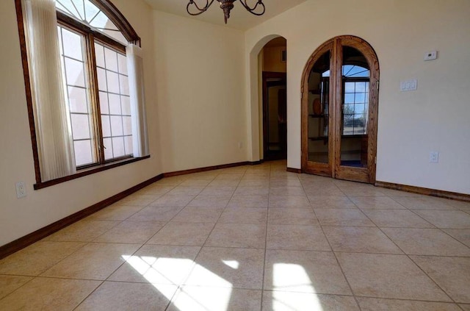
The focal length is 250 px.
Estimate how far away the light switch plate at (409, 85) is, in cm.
324.7
